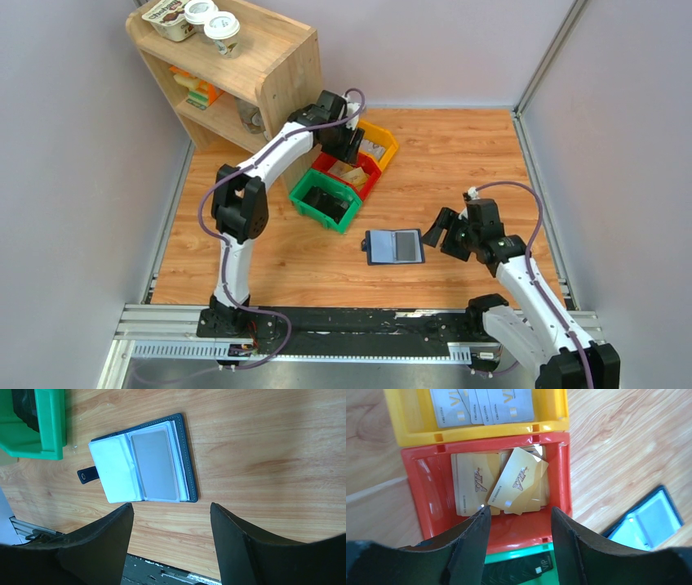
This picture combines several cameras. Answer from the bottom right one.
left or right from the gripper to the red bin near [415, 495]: left
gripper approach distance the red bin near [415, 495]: 2cm
